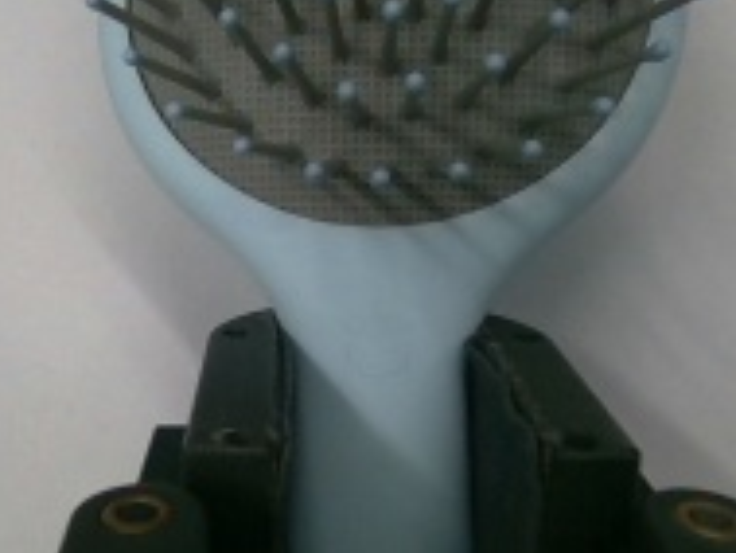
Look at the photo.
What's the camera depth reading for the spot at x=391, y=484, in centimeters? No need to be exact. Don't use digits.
nine centimetres

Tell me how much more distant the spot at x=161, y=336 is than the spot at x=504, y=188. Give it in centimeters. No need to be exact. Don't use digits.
four centimetres

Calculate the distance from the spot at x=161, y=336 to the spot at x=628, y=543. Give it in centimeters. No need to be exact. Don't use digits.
eight centimetres

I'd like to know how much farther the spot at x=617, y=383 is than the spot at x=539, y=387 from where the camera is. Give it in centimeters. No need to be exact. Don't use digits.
five centimetres

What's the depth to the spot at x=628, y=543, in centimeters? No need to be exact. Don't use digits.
seven centimetres

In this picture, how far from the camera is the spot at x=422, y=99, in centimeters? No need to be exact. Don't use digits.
nine centimetres

